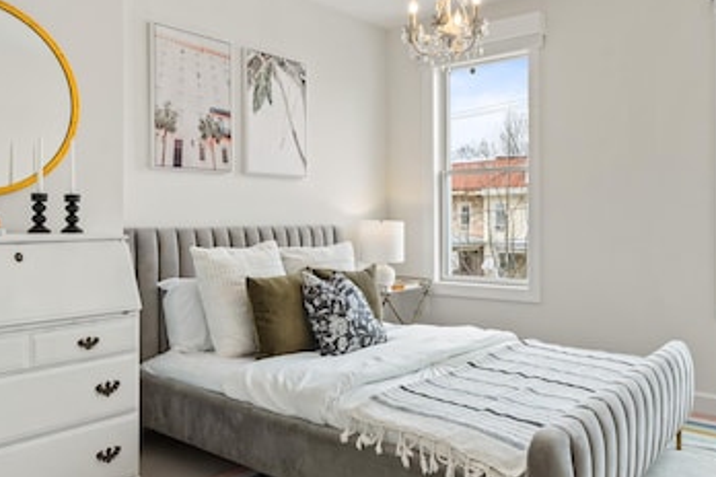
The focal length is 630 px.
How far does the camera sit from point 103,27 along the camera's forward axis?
9.83 ft

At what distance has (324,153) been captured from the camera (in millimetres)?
4497

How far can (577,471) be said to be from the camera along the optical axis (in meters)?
1.75

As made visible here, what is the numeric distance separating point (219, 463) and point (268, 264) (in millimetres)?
1013

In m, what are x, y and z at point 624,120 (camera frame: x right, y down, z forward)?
(1.65, -0.73, 3.84)

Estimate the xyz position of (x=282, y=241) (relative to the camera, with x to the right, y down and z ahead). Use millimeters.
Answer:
(-472, 24, 4035)

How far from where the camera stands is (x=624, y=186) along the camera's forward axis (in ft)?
12.6

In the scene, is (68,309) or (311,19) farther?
(311,19)

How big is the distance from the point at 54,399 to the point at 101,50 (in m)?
1.60

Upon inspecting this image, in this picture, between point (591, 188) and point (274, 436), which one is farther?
point (591, 188)

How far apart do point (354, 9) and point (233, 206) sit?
1743 millimetres

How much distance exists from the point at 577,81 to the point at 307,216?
1.98 meters

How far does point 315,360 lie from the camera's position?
273 cm

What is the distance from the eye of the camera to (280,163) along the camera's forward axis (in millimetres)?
4163

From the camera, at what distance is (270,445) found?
2.46m

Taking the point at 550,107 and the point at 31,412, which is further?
the point at 550,107

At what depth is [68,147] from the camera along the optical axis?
2843mm

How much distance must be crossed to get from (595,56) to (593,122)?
41 centimetres

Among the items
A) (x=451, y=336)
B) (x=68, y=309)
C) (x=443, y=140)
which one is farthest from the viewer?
(x=443, y=140)

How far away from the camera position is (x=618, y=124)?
3.87 m

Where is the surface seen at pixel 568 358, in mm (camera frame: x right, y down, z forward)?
(955, 545, 2778)

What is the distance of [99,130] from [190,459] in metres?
1.62

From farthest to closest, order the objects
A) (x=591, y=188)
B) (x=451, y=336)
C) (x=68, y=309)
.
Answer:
(x=591, y=188), (x=451, y=336), (x=68, y=309)
